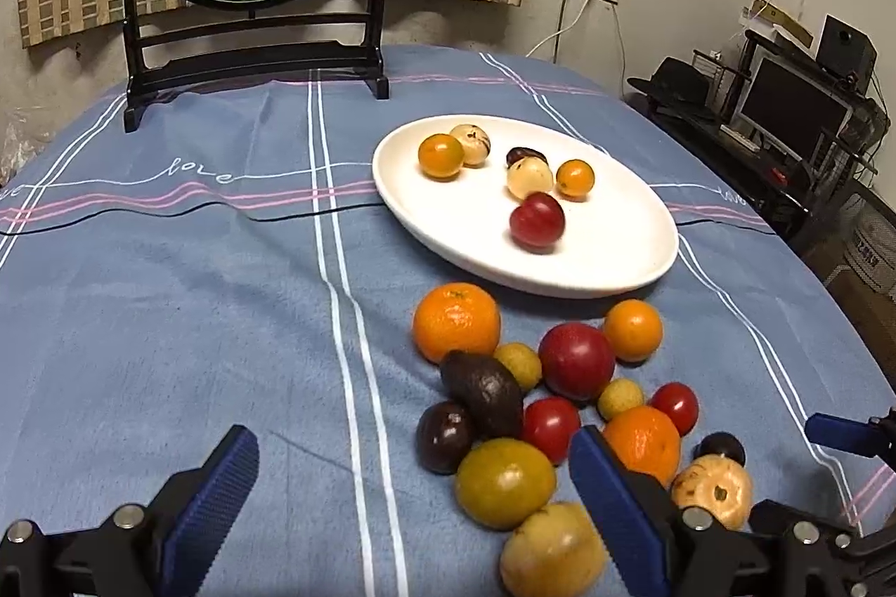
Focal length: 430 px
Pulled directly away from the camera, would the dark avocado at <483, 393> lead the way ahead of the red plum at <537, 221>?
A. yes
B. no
B. no
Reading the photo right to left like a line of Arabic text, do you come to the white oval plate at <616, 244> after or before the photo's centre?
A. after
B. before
B. before
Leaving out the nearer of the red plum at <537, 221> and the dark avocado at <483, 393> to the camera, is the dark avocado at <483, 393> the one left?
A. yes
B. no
B. no
